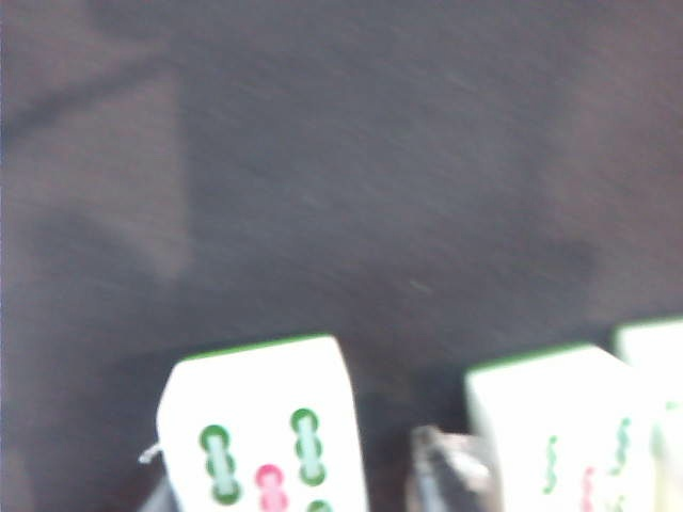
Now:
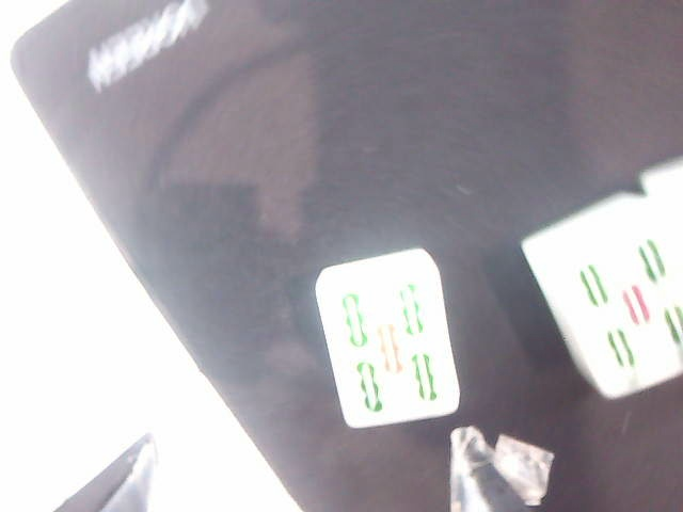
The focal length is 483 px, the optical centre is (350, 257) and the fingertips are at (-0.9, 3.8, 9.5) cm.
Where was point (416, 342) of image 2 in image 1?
[315, 495]
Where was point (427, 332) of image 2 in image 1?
[331, 482]
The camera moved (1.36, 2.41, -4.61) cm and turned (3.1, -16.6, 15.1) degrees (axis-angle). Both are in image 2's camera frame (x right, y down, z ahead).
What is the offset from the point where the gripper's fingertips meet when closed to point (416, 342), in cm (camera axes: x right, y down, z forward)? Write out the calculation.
Same point in image 1: (315, 495)
Lens distortion: small
Without the rotation = (315, 495) rotated by (-3.1, 16.6, -15.1) degrees = (529, 521)
Disparity in y = 521 - 342 = 179 px
Pixels from centre = 521 - 257 = 264 px
Depth = (focal length * move down - pixels from centre * move ahead) / disparity = (483 * 2.41 - 264 * (-4.61)) / 179 = (1164.03 - (-1217.04)) / 179 = 2381.07 / 179 = 13.3 cm
Right of the camera = (x - centre x) * depth / focal length = (416 - 350) * 13.3 / 483 = 1.8 cm
Down from the camera = (y - centre y) * depth / focal length = (342 - 257) * 13.3 / 483 = 2.3 cm
Offset = (right, down, depth) - fingertips = (1.8, 2.3, 13.3) - (-0.9, 3.8, 9.5) = (2.7, -1.5, 3.8) cm
If I closed now, would that point be between the fingertips? no
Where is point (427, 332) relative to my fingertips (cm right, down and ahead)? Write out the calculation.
Same point in image 1: (331, 482)
Lens distortion: small
Without the rotation = (331, 482) rotated by (-3.1, 16.6, -15.1) degrees = (542, 505)
Disparity in y = 505 - 332 = 173 px
Pixels from centre = 505 - 257 = 248 px
Depth = (focal length * move down - pixels from centre * move ahead) / disparity = (483 * 2.41 - 248 * (-4.61)) / 173 = (1164.03 - (-1143.28)) / 173 = 2307.31 / 173 = 13.3 cm
Right of the camera = (x - centre x) * depth / focal length = (427 - 350) * 13.3 / 483 = 2.1 cm
Down from the camera = (y - centre y) * depth / focal length = (332 - 257) * 13.3 / 483 = 2.1 cm
Offset = (right, down, depth) - fingertips = (2.1, 2.1, 13.3) - (-0.9, 3.8, 9.5) = (3.0, -1.7, 3.8) cm
If I closed now, would that point be between the fingertips? no
